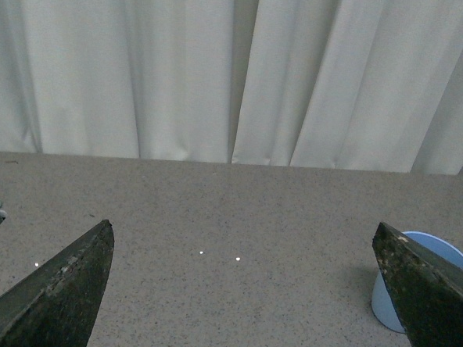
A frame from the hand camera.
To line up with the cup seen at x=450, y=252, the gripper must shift right.
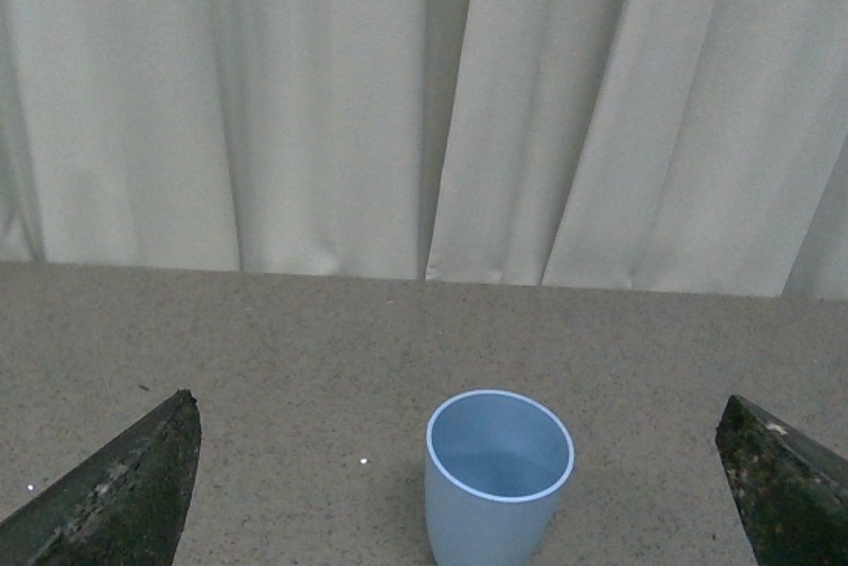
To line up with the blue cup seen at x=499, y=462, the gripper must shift right.
